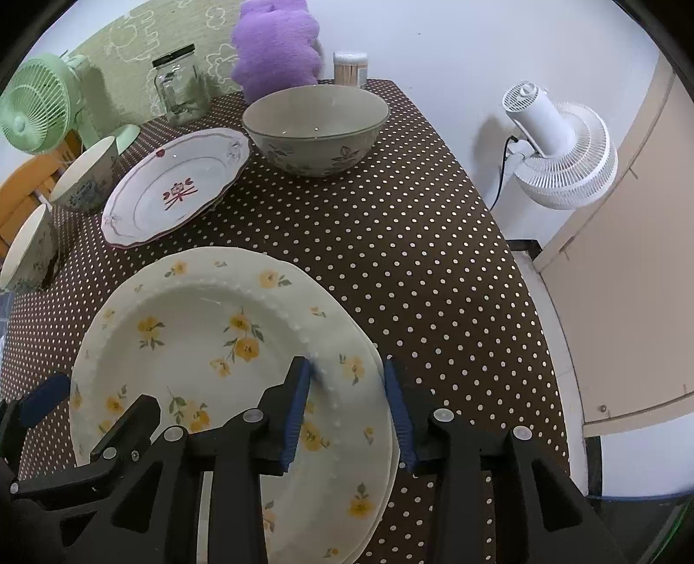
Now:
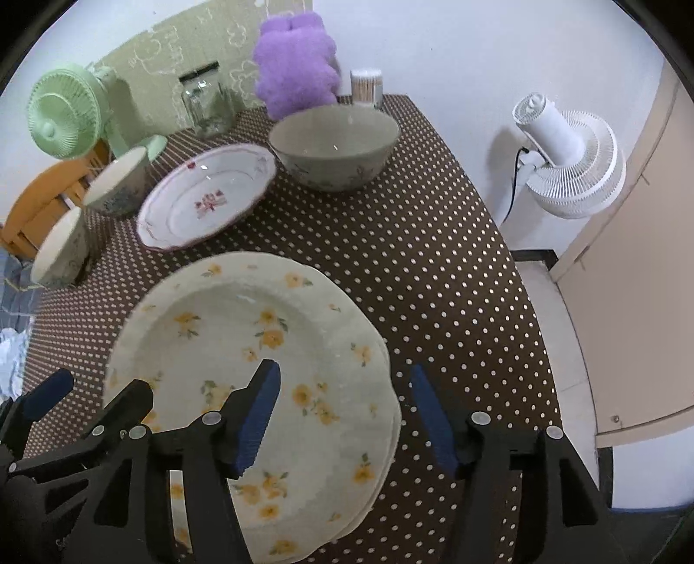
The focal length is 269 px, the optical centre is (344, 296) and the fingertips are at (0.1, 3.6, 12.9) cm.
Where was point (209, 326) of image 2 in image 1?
[175, 334]
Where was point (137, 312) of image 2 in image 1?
[98, 318]
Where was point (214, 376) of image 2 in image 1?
[183, 393]
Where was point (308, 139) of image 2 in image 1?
[286, 119]
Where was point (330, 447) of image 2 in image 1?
[319, 475]
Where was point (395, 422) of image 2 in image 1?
[393, 445]
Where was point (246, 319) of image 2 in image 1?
[215, 325]
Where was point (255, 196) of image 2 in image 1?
[227, 183]
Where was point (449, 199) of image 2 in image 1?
[441, 186]
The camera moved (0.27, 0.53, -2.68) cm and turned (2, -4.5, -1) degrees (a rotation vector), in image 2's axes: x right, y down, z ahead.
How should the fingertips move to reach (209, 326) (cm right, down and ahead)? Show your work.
In image 1: (175, 334)
Lens distortion: too large to triangulate
Depth ≈ 17.6 cm
Right of the camera ≈ -9.8 cm
Down from the camera ≈ 2.1 cm
From the fingertips = (right, down, depth) − fingertips = (-9.8, 2.1, 17.6) − (0.1, 3.6, 12.9) = (-9.9, -1.5, 4.7) cm
If I closed now, would that point be between the fingertips? no
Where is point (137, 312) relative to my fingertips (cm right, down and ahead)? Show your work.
In image 1: (98, 318)
Lens distortion: too large to triangulate
Depth ≈ 16.1 cm
Right of the camera ≈ -16.0 cm
Down from the camera ≈ 1.2 cm
From the fingertips = (right, down, depth) − fingertips = (-16.0, 1.2, 16.1) − (0.1, 3.6, 12.9) = (-16.1, -2.4, 3.2) cm
If I closed now, would that point be between the fingertips? no
